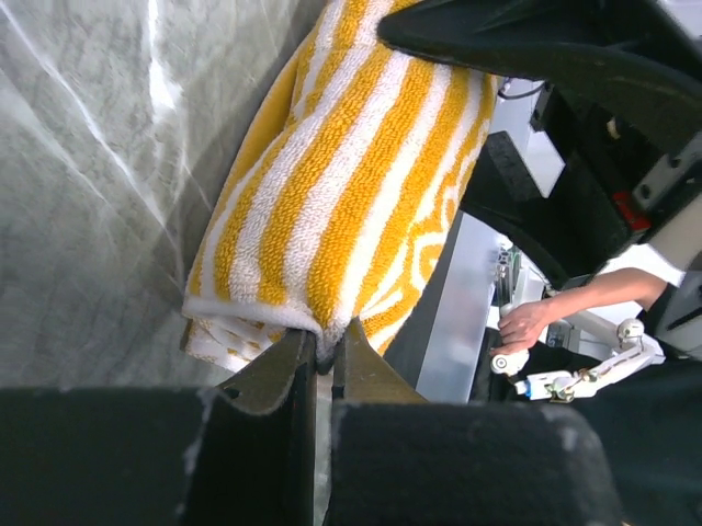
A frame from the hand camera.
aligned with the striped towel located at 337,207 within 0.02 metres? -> nope
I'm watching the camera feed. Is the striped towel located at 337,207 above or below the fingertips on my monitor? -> The striped towel located at 337,207 appears above the fingertips in the picture.
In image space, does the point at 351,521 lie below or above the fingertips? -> In the picture, the point at 351,521 is below the fingertips.
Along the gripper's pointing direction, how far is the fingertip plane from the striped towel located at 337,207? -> The approach-axis offset between the TCP and the striped towel located at 337,207 is 1.9 centimetres.
